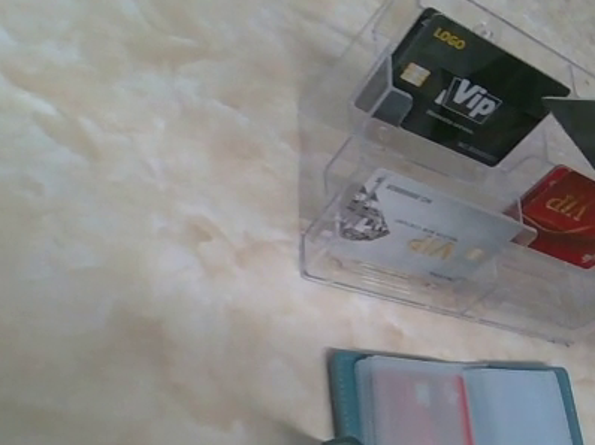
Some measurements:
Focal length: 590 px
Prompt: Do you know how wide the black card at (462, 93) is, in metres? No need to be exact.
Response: 0.05 m, roughly.

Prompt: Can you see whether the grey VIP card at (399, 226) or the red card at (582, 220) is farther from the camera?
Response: The more distant is the red card.

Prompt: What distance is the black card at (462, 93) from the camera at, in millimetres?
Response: 266 mm from the camera.

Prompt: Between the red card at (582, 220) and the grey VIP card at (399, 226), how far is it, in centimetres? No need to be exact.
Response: Approximately 12 cm.

